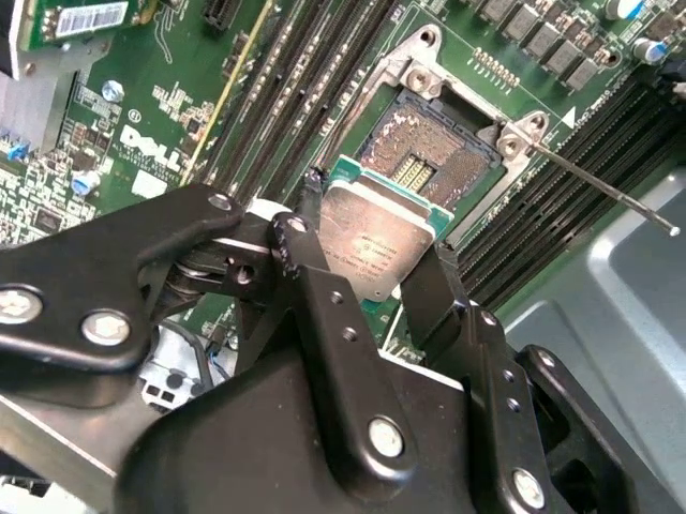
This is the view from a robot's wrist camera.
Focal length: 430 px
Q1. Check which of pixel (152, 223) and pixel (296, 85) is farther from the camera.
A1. pixel (296, 85)

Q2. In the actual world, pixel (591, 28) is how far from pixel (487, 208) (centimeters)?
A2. 7.6 centimeters

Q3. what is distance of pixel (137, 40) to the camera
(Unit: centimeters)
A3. 15.7 centimeters

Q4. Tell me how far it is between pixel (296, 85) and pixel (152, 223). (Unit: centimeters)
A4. 9.8 centimeters

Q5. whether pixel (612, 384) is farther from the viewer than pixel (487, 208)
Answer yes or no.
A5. no

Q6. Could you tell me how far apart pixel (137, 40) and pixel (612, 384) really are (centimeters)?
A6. 22.1 centimeters

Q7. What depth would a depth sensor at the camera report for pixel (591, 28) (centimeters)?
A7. 15.1 centimeters

